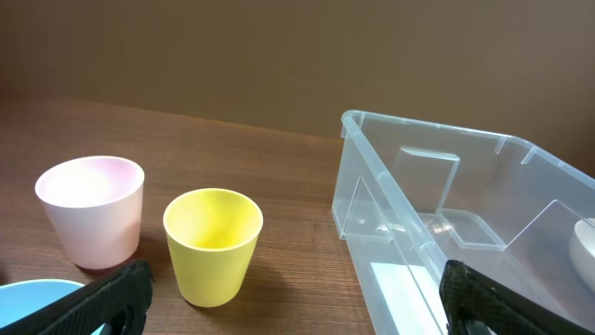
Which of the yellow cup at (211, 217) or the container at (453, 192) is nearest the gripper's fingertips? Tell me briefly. Go with the yellow cup.
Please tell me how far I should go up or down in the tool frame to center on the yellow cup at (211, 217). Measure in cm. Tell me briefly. Move the gripper 9.1 centimeters down.
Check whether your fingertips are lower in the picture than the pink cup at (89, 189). Yes.
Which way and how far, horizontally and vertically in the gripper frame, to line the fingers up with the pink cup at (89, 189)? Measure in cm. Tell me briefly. Shift 19.6 centimeters left and 7.0 centimeters down.
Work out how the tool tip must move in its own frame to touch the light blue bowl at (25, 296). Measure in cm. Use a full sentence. The gripper should go 18.3 centimeters left, 9.4 centimeters down and 7.1 centimeters forward.
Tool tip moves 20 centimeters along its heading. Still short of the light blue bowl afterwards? no
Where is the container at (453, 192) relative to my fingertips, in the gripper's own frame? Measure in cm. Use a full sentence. The gripper should go 22.8 centimeters right, 15.4 centimeters down and 31.3 centimeters forward.
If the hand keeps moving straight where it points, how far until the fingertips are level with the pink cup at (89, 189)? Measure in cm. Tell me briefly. The pink cup at (89, 189) is 17.3 centimeters ahead.
